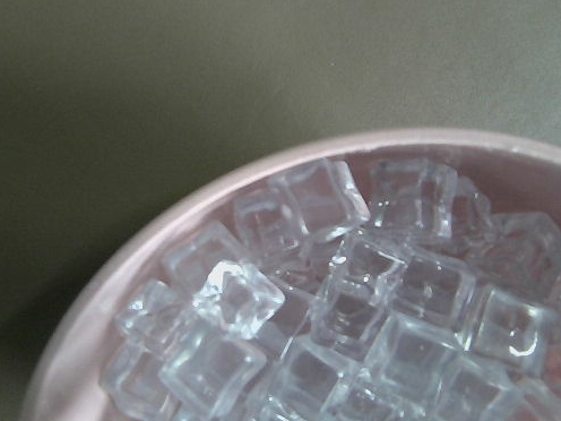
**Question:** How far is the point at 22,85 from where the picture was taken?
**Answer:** Looks like 7.9 in.

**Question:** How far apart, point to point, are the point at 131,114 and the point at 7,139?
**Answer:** About 2.0 in.

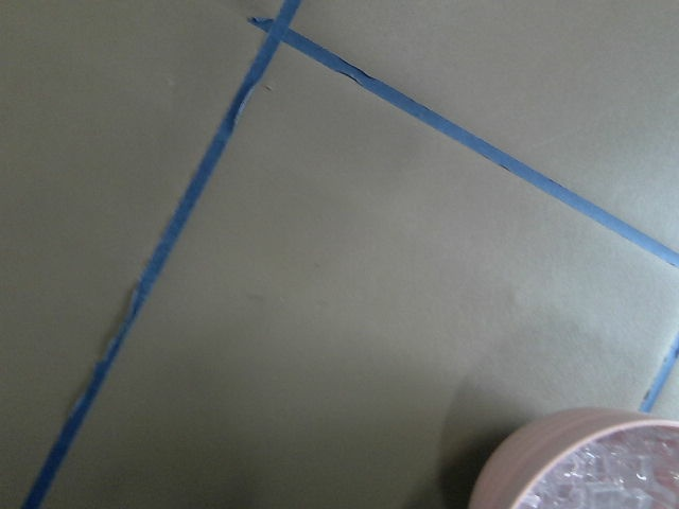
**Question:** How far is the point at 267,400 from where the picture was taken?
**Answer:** Looks like 14.0 in.

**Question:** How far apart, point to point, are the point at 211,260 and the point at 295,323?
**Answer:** About 2.9 in.

